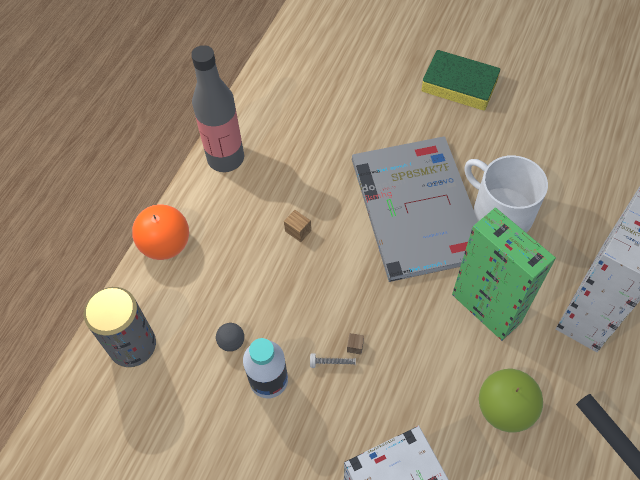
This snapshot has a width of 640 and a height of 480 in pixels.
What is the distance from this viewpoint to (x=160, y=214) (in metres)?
1.048

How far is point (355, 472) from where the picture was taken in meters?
0.776

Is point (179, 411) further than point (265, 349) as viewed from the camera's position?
Yes

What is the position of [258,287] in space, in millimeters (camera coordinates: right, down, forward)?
(-89, 68, 1069)

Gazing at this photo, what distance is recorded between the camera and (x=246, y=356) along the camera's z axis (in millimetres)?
928

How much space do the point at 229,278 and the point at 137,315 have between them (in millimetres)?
180

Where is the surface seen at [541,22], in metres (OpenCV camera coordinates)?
(0.393, -0.386, 1.317)

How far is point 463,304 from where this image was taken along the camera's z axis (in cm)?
104.5

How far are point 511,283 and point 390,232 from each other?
23.9 cm

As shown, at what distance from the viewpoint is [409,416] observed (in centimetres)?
97.1

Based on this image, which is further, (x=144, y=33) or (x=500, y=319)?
(x=144, y=33)

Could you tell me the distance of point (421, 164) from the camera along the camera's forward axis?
1.152m

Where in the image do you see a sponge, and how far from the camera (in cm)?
[460, 79], 121.4 cm

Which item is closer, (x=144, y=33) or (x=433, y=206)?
(x=433, y=206)

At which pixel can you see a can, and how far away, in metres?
(120, 326), 0.911 metres

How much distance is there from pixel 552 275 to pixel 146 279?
1.925 ft

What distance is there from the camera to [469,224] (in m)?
1.097

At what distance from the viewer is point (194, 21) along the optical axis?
2.398 meters

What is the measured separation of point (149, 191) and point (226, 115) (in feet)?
3.508
